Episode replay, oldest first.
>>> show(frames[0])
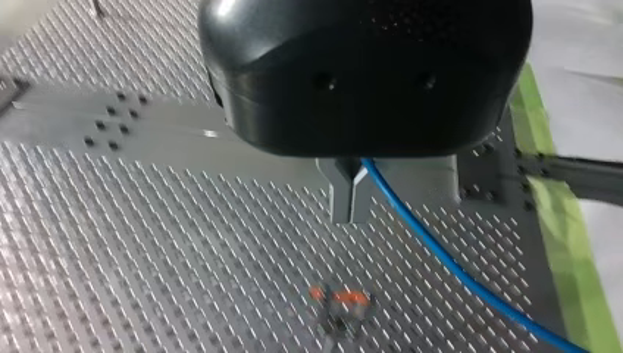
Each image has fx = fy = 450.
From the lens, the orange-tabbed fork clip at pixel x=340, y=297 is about 43.2 centimetres away.
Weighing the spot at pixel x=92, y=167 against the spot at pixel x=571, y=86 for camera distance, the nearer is the spot at pixel x=92, y=167.
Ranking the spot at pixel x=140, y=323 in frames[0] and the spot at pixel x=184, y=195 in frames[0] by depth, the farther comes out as the spot at pixel x=184, y=195 in frames[0].
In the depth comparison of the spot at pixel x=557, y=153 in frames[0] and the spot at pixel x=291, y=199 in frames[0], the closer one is the spot at pixel x=291, y=199 in frames[0].
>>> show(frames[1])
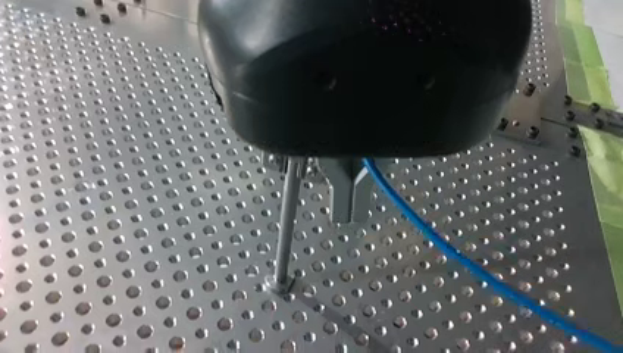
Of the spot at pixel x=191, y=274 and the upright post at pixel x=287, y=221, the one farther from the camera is the spot at pixel x=191, y=274.
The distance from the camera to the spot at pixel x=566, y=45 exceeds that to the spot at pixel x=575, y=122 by 11.9 centimetres.
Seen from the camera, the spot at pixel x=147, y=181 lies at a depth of 33.5 centimetres.
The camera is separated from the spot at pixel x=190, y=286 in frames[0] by 43.0 centimetres.
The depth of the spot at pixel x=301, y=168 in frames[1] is 21.0 centimetres.
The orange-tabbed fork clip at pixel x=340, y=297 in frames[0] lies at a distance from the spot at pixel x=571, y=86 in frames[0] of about 52.0 centimetres.
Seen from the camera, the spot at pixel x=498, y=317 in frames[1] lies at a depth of 29.4 centimetres.
